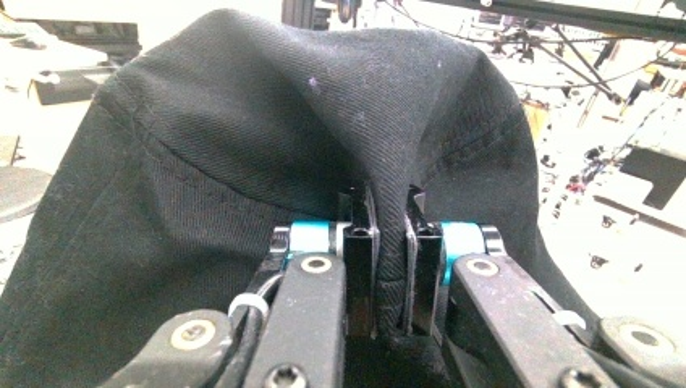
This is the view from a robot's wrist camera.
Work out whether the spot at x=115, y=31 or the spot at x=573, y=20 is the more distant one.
spot at x=115, y=31
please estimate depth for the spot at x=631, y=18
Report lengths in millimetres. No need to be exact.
642
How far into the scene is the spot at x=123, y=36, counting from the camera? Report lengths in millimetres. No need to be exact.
2245
